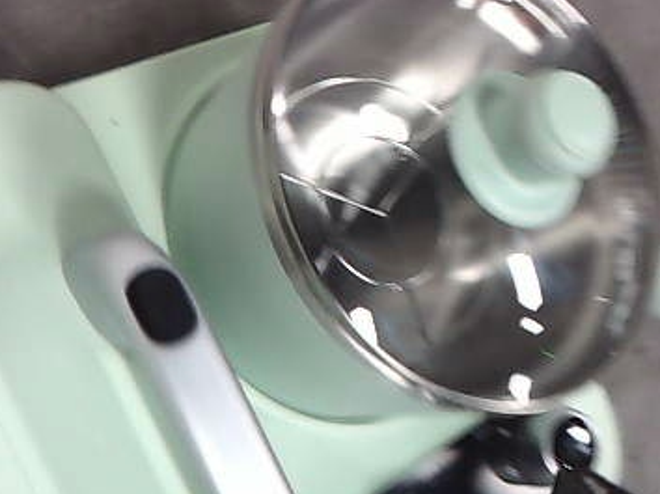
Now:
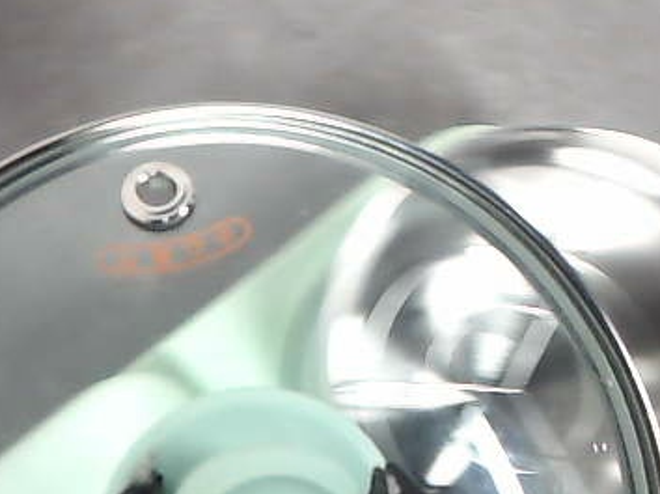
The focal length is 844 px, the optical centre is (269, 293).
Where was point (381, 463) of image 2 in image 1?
moved
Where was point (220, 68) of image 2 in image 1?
out of view
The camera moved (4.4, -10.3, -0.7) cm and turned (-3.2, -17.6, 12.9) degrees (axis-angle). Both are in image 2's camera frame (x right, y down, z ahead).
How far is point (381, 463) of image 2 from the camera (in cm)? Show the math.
Same point in image 1: it moved, so can't triangulate
Estimated depth ≈ 12.0 cm
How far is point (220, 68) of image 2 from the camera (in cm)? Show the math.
Same point in image 1: out of view, so can't triangulate
Estimated depth ≈ 41.1 cm
